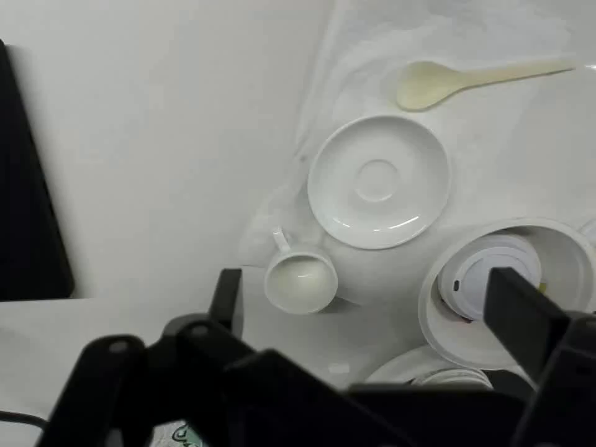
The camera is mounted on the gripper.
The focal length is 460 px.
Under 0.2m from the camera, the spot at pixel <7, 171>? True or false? false
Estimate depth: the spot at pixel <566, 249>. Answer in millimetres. 391mm
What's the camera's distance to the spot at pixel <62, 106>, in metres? 0.36m
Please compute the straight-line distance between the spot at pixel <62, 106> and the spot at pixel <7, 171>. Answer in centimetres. 8cm
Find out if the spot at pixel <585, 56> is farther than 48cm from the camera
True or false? false
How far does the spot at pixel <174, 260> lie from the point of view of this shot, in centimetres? 43cm
